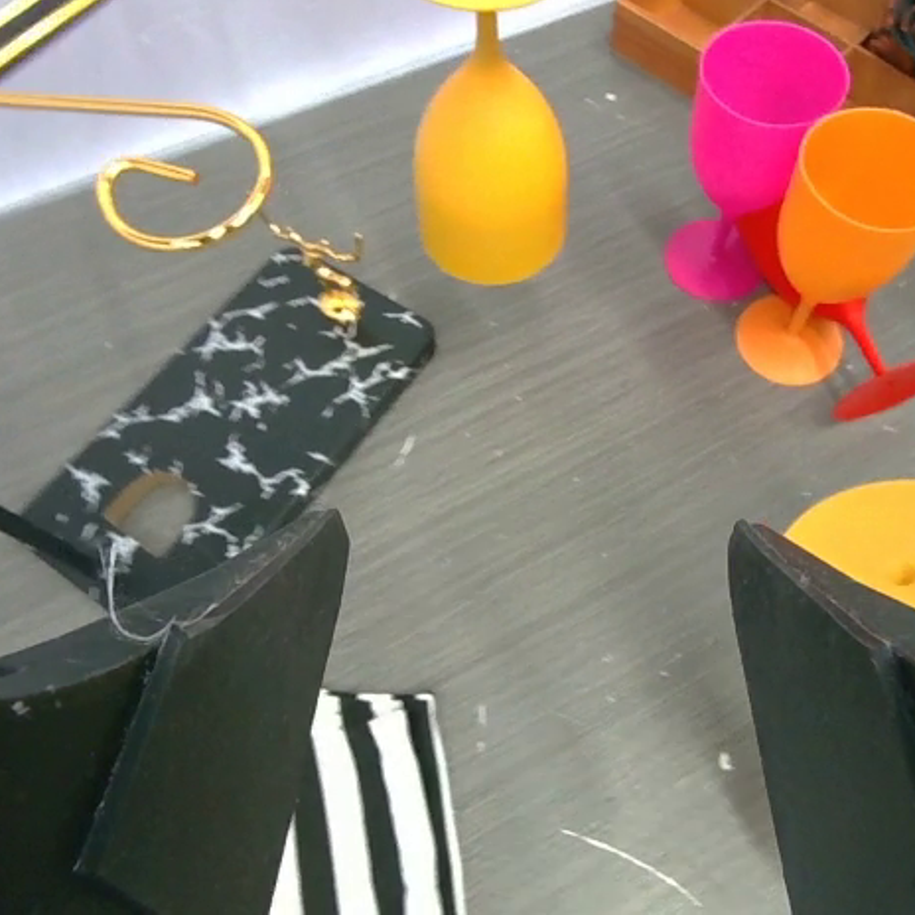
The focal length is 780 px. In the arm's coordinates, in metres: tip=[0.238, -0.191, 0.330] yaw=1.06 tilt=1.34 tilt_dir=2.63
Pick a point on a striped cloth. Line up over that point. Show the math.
Striped cloth: at (373, 841)
Where the gripper would land: (535, 725)
Offset right in the picture ≈ -0.084 m
Offset up in the picture ≈ -0.059 m
Picture right, in the arm's axes = (cos(yaw), sin(yaw)) = (cos(1.06), sin(1.06)) = (0.489, 0.872)
Picture up, in the arm's axes = (-sin(yaw), cos(yaw)) = (-0.872, 0.489)
Move = offset right · picture right + offset up · picture up = -0.084 · (0.489, 0.872) + (-0.059) · (-0.872, 0.489) = (0.010, -0.102) m
Goal = tip + move = (0.238, -0.191) + (0.010, -0.102) = (0.248, -0.293) m
Distance to move = √(0.010² + (-0.102)²) = 0.102 m
Lined up before the move (within 0.02 m)? 0.102 ≥ 0.02, so no
